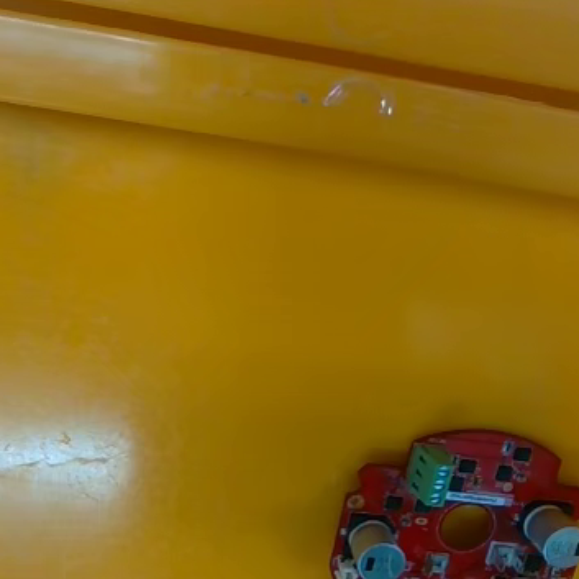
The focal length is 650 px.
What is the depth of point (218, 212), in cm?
18.9
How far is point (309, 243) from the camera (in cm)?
19.3
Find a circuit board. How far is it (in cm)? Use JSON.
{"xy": [463, 542], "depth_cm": 23.4}
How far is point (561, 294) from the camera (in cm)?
20.0
